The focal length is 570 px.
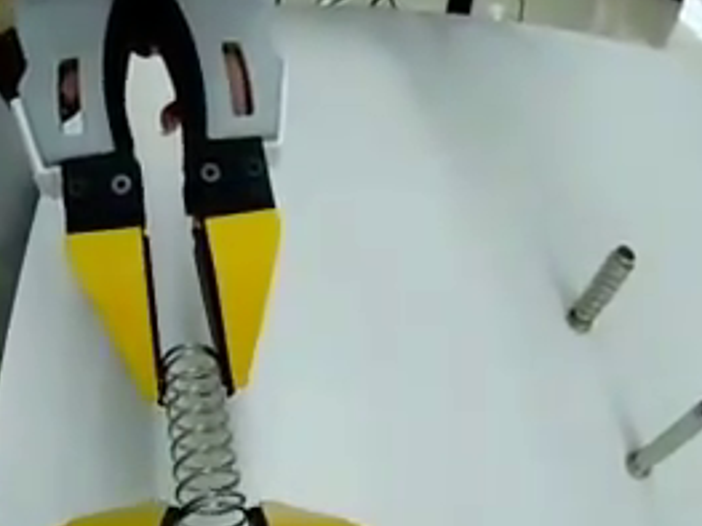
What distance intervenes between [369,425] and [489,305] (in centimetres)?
10.3

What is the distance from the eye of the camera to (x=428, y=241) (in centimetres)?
33.1

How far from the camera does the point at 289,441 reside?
23.3 cm

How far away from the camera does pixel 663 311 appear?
332 mm

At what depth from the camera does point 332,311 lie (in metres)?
0.28

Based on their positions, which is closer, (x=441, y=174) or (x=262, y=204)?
(x=262, y=204)

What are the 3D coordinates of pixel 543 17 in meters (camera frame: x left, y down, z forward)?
(-1.100, -1.277, 2.739)

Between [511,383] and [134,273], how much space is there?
204 mm

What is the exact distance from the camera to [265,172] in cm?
15.2

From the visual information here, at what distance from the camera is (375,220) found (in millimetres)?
335

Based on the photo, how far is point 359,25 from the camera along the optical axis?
51.8 centimetres

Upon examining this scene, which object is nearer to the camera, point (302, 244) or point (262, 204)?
point (262, 204)

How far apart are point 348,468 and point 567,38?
575mm

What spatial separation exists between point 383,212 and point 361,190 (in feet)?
0.07

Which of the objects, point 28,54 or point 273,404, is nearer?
point 28,54

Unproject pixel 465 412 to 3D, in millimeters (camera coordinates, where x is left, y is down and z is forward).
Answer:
(-57, 69, 260)

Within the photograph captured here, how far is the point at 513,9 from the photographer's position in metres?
2.71

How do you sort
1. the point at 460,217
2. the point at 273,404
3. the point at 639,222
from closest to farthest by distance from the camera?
1. the point at 273,404
2. the point at 460,217
3. the point at 639,222

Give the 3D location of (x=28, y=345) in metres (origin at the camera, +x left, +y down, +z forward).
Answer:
(0.152, 0.041, 0.236)

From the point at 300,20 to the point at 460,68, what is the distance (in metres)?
0.16

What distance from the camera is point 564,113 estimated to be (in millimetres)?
474

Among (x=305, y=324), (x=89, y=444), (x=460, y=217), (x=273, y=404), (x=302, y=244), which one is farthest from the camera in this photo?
(x=460, y=217)
